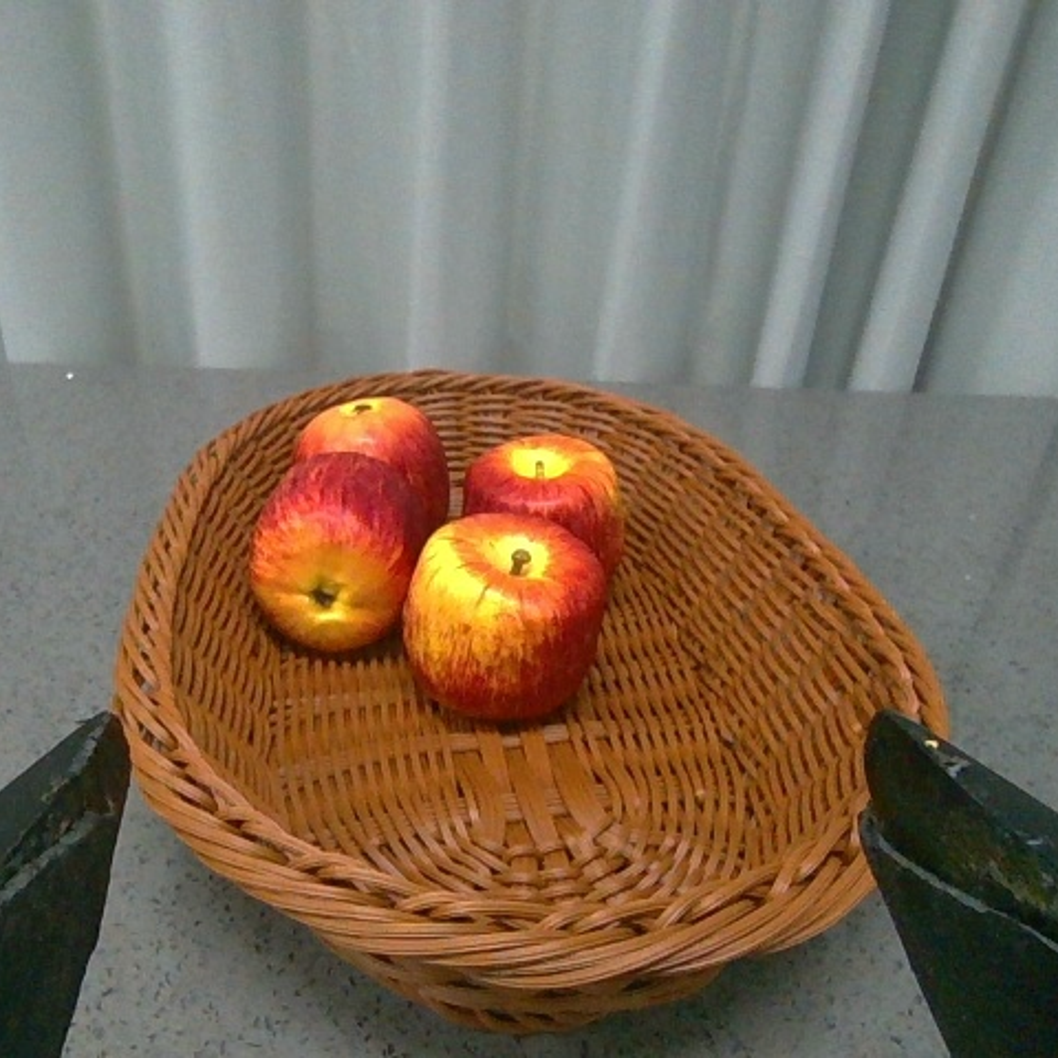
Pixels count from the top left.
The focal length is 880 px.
The estimated width of the apples at (508, 616) is 6 cm.
Going straight from the apples at (508, 616) to the apple basket at (691, 818) covers 8 cm.
